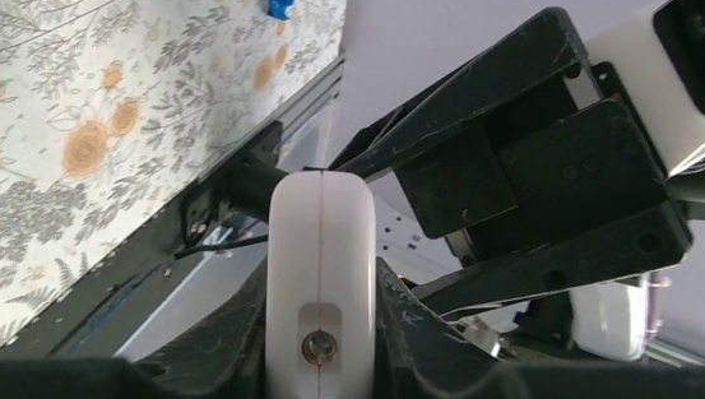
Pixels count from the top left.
In terms of distance to the camera, which is greater: the remote control @ (320, 253) or the spot at pixel (508, 198)?
[a] the spot at pixel (508, 198) [b] the remote control @ (320, 253)
Answer:
a
Give me the difference in range between the spot at pixel (250, 68) and the spot at pixel (116, 237), the first being farther.
[a] 3 inches [b] 5 inches
Answer:
b
Please identify which of the spot at pixel (310, 209) and the spot at pixel (157, 3) is nearest the camera.
[a] the spot at pixel (310, 209) [b] the spot at pixel (157, 3)
Answer:
a
At what distance from the camera does the spot at pixel (357, 291) appear?
[a] 5 inches [b] 3 inches [c] 2 inches [d] 8 inches
Answer:
b
What is the true 3D distance from the spot at pixel (508, 198) to the remote control @ (320, 253)?
[a] 24 inches [b] 9 inches [c] 6 inches [d] 15 inches
Answer:
c
how far between the spot at pixel (250, 68) and the spot at pixel (357, 291)
[a] 7 inches [b] 20 inches [c] 12 inches
Answer:
b
